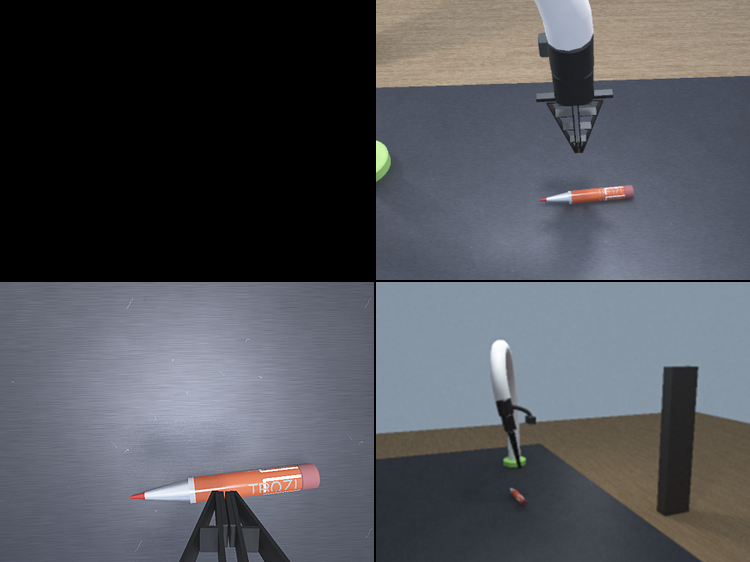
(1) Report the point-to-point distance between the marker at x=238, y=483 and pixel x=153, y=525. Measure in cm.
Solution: About 7.5 cm
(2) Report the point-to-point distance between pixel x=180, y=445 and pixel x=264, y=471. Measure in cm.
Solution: About 6.7 cm
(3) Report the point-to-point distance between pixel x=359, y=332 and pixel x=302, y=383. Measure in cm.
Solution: About 6.2 cm
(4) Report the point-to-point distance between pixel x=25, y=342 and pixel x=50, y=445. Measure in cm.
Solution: About 7.8 cm
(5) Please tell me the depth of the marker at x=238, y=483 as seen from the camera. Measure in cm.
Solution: About 20.8 cm
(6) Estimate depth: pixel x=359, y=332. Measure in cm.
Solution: About 22.3 cm
